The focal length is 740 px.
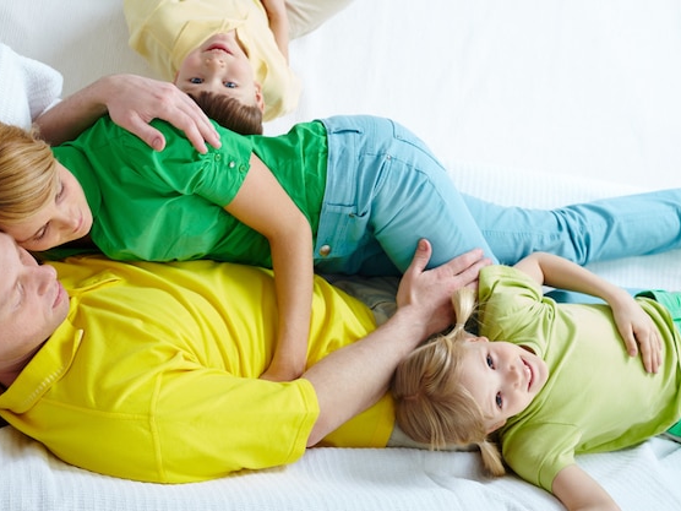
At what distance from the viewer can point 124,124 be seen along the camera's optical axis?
3.87ft

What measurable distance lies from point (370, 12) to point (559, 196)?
0.77 metres

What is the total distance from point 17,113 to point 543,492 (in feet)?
3.65

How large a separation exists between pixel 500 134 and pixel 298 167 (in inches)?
33.1

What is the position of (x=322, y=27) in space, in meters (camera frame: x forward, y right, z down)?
(2.06, -0.05, -0.63)

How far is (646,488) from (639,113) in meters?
1.14

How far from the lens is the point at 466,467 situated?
1323mm

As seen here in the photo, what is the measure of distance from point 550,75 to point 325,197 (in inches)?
40.6

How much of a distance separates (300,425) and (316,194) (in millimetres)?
438

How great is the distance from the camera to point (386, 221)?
139cm

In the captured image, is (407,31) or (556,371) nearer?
(556,371)

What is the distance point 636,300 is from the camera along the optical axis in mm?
1520

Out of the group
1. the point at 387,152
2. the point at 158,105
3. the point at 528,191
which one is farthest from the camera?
the point at 528,191

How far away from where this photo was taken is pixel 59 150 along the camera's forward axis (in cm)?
126

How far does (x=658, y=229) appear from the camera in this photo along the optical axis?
5.35 ft

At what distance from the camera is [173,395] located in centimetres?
108

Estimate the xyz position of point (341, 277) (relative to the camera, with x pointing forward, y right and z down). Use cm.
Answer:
(158, 0, 5)

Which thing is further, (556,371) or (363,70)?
(363,70)

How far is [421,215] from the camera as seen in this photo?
1382 millimetres

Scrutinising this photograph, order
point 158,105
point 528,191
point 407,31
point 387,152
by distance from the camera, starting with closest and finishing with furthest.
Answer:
point 158,105 < point 387,152 < point 528,191 < point 407,31

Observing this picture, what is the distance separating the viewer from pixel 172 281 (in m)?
1.30

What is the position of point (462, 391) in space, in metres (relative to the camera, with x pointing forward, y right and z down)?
(1.24, 0.20, 0.23)
